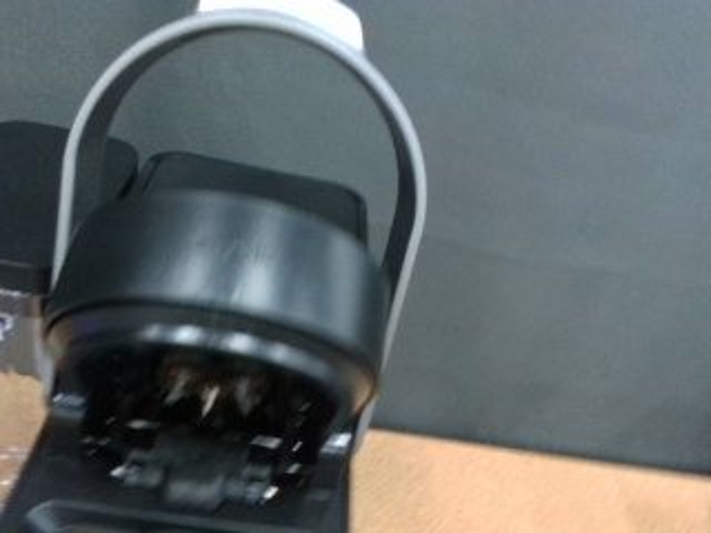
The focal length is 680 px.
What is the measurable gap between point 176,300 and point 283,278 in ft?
0.09

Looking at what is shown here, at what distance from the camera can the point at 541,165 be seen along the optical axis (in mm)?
560

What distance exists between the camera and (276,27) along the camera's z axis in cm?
21.1

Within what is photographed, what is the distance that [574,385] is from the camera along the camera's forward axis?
0.68 metres

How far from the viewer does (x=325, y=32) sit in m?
0.21

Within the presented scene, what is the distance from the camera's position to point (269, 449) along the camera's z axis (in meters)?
0.26

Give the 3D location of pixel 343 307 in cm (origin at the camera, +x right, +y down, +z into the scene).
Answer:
(-0.7, 1.2, 19.5)

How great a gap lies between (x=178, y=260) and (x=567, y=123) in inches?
17.15

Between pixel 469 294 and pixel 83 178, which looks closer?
pixel 83 178

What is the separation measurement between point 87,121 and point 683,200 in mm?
518

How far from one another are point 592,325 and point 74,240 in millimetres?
535

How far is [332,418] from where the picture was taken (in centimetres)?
23.0

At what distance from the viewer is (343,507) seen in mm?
260

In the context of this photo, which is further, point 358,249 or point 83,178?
point 83,178

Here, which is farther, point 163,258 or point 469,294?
point 469,294

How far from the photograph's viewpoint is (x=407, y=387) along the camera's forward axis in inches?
26.08

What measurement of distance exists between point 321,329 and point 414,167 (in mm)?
71

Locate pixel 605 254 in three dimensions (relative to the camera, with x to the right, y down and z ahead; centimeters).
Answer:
(21.3, -1.0, 60.8)

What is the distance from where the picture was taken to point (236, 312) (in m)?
0.18

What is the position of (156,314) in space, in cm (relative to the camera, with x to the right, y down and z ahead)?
(-5.5, 1.3, 17.8)

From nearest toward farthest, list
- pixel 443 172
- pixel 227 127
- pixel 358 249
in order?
pixel 358 249, pixel 227 127, pixel 443 172

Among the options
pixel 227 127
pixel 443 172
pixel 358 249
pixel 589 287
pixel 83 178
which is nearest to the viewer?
pixel 358 249

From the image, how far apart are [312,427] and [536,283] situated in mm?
403
